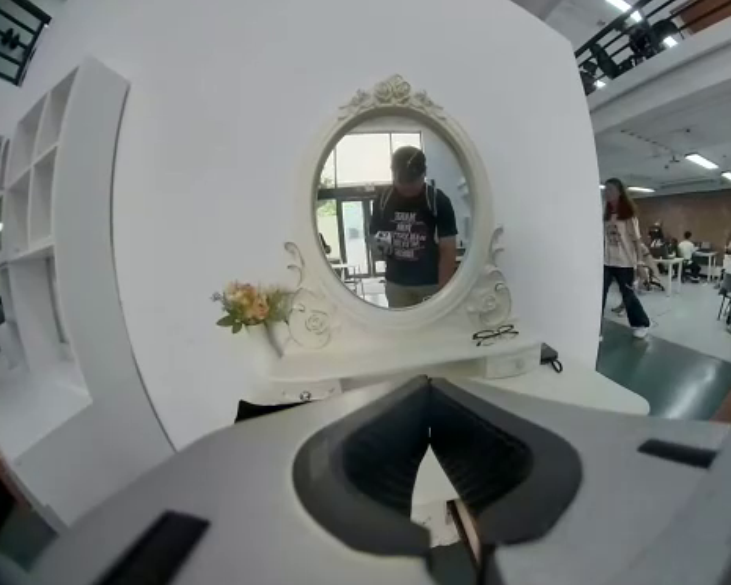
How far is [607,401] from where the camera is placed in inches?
13.99

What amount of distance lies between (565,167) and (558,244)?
0.28 meters

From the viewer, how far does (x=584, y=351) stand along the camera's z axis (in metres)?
0.69

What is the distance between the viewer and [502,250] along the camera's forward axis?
61.4 centimetres

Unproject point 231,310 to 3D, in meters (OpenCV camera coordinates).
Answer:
(-0.344, 0.051, 0.602)

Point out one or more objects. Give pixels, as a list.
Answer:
- mirror (398, 220)

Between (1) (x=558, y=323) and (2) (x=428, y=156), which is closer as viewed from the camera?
(2) (x=428, y=156)

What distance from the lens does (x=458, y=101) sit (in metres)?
0.52

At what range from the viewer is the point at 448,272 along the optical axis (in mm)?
654

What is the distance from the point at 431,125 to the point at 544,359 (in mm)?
759

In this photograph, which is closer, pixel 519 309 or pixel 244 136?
pixel 244 136

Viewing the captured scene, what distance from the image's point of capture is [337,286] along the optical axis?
0.66m

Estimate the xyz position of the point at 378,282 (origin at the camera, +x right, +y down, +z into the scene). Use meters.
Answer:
(0.034, -0.028, 0.670)

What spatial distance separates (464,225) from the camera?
0.62 meters

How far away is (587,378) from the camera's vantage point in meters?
0.45

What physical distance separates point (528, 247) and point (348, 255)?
0.56m

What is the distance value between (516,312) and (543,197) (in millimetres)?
392
